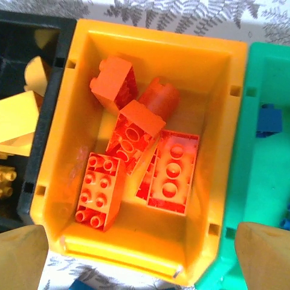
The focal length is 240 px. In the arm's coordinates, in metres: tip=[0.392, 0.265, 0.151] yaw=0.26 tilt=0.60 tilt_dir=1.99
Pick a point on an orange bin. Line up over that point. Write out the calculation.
Orange bin: at (58, 152)
Spot straight below the gripper: (153, 208)
Gap right in the picture ≈ -0.060 m
Gap up in the picture ≈ 0.042 m
Picture right, in the arm's axes = (cos(yaw), sin(yaw)) = (cos(0.26), sin(0.26)) = (0.966, 0.257)
Picture up, in the arm's axes = (-sin(yaw), cos(yaw)) = (-0.257, 0.966)
Move = gap right × picture right + gap up × picture up = -0.060 × (0.966, 0.257) + 0.042 × (-0.257, 0.966) = (-0.069, 0.025) m
Goal = tip + move = (0.392, 0.265) + (-0.069, 0.025) = (0.323, 0.290) m
Distance to move = √((-0.069)² + 0.025²) = 0.073 m
Lined up before the move (within 0.02 m)? 0.073 ≥ 0.02, so no
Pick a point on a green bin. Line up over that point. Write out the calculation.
Green bin: at (245, 169)
Spot straight below the gripper: (153, 208)
Gap right in the picture ≈ 0.059 m
Gap up in the picture ≈ 0.027 m
Picture right, in the arm's axes = (cos(yaw), sin(yaw)) = (cos(0.26), sin(0.26)) = (0.966, 0.257)
Picture up, in the arm's axes = (-sin(yaw), cos(yaw)) = (-0.257, 0.966)
Move = gap right × picture right + gap up × picture up = 0.059 × (0.966, 0.257) + 0.027 × (-0.257, 0.966) = (0.050, 0.041) m
Goal = tip + move = (0.392, 0.265) + (0.050, 0.041) = (0.442, 0.306) m
Distance to move = √(0.050² + 0.041²) = 0.065 m
Lined up before the move (within 0.02 m)? 0.065 ≥ 0.02, so no
